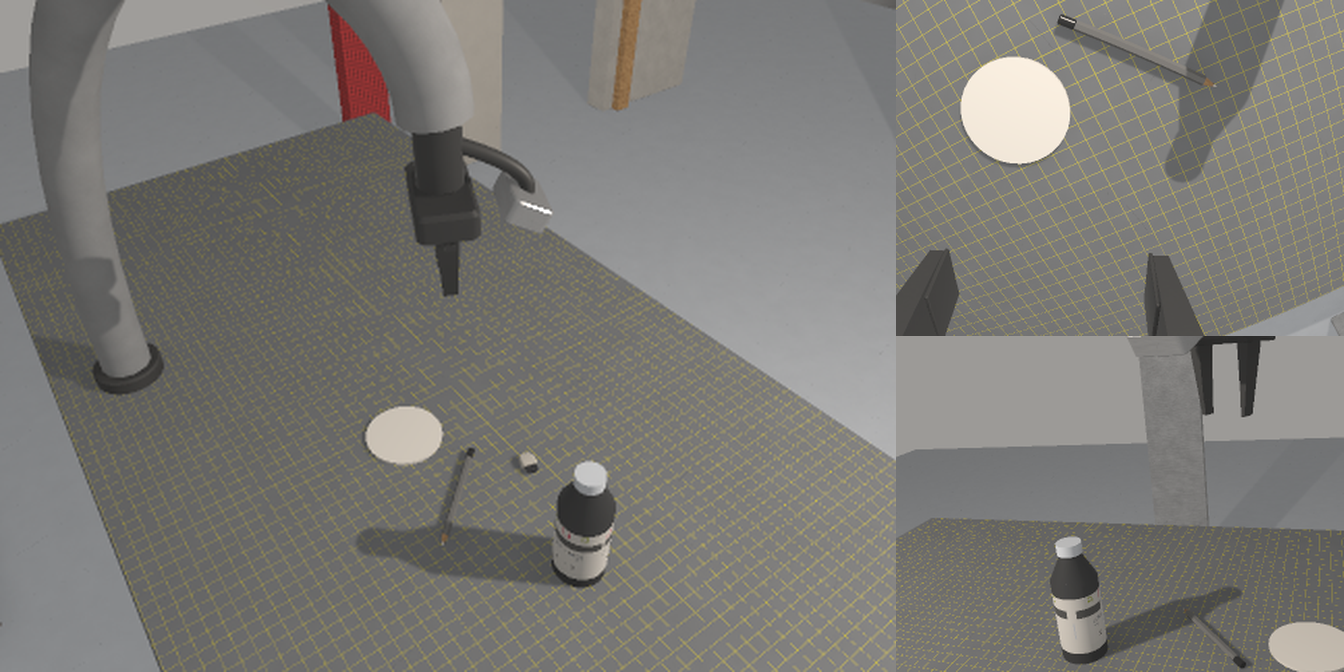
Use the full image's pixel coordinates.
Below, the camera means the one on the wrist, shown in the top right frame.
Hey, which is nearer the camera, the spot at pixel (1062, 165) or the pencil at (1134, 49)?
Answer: Pretty sure it's the pencil at (1134, 49).
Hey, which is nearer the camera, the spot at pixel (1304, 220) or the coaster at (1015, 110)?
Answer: Pretty sure it's the coaster at (1015, 110).
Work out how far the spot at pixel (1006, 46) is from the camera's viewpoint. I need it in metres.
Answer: 0.338 metres or so.
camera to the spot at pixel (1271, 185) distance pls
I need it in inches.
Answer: The spot at pixel (1271, 185) sits about 15.8 inches away.
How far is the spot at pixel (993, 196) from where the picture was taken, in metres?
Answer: Roughly 0.397 metres from the viewpoint.
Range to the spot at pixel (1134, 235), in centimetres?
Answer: 42.1 centimetres, roughly.
